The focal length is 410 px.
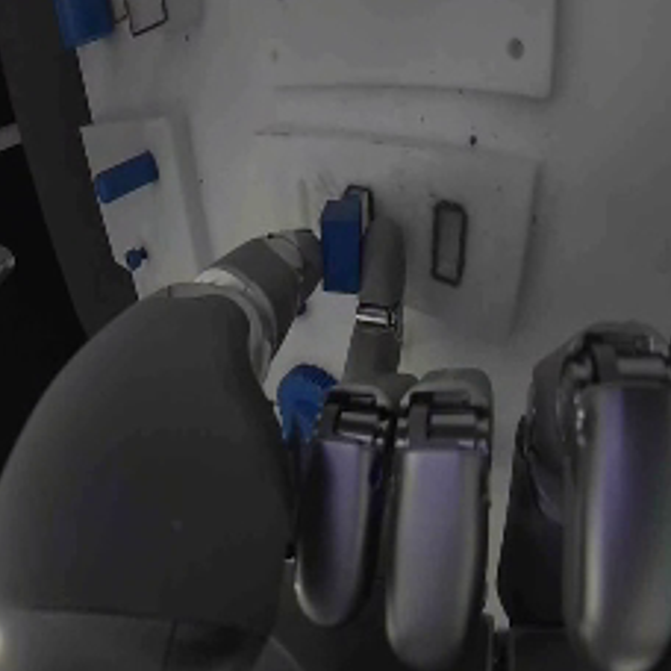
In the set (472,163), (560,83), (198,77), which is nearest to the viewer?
(560,83)

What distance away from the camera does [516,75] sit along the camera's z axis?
8.8 cm

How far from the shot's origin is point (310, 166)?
0.15m

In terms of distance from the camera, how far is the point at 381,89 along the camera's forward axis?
120 millimetres

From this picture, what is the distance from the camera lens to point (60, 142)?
0.33m

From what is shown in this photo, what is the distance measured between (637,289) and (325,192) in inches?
4.25

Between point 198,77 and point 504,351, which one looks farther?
point 198,77

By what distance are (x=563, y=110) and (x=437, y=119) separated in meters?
0.04

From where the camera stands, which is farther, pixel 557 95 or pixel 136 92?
pixel 136 92

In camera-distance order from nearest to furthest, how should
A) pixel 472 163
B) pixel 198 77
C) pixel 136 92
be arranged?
pixel 472 163
pixel 198 77
pixel 136 92

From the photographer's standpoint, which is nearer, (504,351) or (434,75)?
(434,75)

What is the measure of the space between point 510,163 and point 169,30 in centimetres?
16.3

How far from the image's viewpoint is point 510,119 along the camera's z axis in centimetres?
10.1

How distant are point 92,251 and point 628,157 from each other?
1.416 feet

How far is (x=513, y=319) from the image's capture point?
12.4cm

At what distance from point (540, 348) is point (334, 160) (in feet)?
0.29

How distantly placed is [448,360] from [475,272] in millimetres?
34

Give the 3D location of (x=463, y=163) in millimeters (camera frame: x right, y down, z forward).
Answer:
(38, -40, 113)

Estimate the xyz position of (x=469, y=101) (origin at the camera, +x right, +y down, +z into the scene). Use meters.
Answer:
(0.040, -0.053, 0.106)

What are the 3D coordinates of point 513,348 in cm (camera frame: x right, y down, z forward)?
(5.9, 0.4, 12.8)

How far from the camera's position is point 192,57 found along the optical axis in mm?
165

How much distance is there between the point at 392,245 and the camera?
131 millimetres

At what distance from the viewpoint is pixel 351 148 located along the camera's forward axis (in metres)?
0.13
